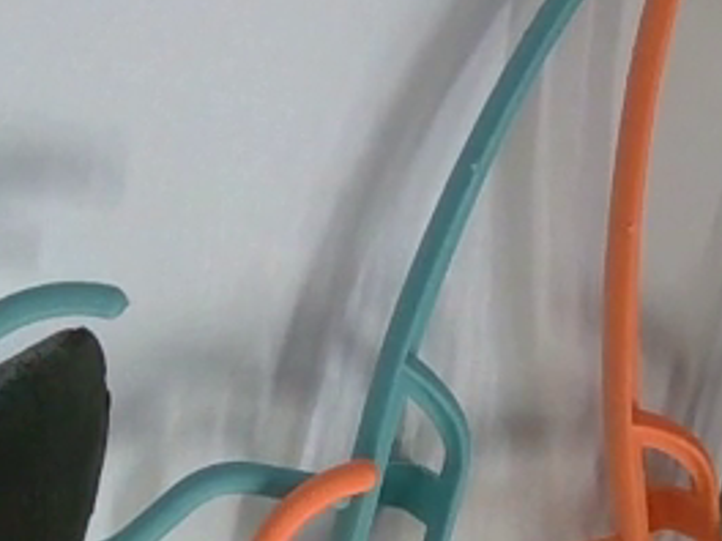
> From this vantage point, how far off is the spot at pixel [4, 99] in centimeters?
24.1 cm.
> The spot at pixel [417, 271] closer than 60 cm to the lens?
Yes.
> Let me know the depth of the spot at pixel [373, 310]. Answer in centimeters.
26.5 cm.
